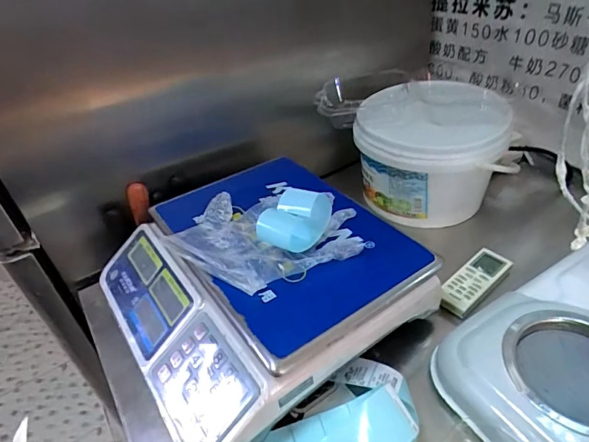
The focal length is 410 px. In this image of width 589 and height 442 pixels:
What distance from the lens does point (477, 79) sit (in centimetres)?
78.4

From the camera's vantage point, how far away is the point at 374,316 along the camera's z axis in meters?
0.43

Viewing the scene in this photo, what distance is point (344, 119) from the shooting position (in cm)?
64.5

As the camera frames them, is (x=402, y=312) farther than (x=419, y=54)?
No

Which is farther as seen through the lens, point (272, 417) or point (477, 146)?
point (477, 146)

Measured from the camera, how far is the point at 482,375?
0.42m

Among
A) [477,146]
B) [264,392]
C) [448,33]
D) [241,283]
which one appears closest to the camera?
[264,392]

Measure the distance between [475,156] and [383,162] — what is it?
124 millimetres

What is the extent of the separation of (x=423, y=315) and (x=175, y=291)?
0.30 m

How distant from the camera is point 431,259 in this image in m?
0.46

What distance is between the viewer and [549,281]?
0.51 m

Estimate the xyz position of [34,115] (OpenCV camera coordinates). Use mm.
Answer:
(-559, -228, 883)

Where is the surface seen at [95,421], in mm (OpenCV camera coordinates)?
(-610, 615, 1259)

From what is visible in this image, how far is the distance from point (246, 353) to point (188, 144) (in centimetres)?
49.7

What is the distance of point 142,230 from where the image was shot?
57.1 cm

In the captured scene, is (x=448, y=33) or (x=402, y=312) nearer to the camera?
(x=402, y=312)

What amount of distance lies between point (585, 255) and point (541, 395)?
0.22m

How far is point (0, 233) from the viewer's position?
21.04 inches

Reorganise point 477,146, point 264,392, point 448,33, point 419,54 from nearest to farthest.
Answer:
1. point 264,392
2. point 477,146
3. point 448,33
4. point 419,54

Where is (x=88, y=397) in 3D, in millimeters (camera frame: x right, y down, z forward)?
(-656, 561, 1306)

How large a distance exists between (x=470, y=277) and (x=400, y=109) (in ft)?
0.84

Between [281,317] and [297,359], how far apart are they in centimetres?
8.1

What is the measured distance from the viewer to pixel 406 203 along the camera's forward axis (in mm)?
640
